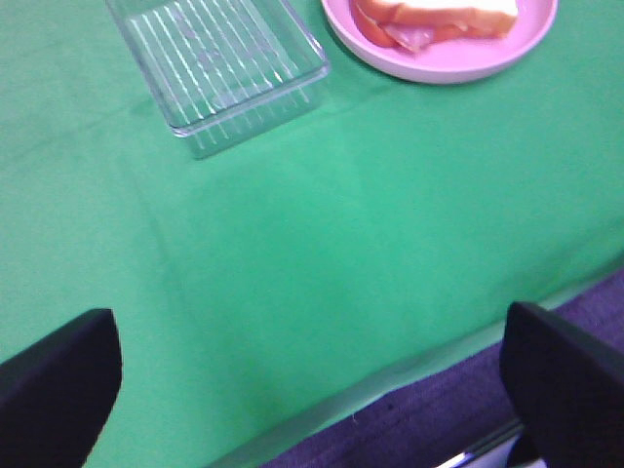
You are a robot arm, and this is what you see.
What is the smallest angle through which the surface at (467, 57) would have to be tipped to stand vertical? 85°.
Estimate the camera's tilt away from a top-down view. 22°.
